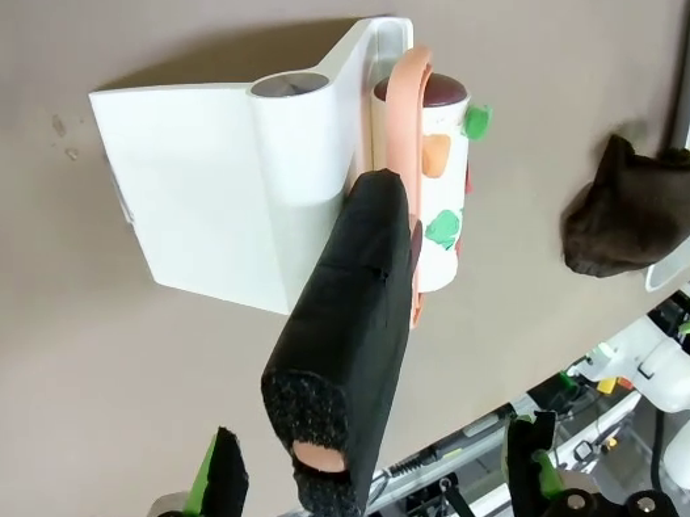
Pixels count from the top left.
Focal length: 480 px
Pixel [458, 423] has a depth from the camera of 19.4 inches.
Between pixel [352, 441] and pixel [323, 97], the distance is 3.4 inches.
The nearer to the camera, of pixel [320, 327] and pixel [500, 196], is pixel [320, 327].
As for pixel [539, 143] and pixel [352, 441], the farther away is pixel [539, 143].
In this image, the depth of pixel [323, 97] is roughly 4.9 inches.
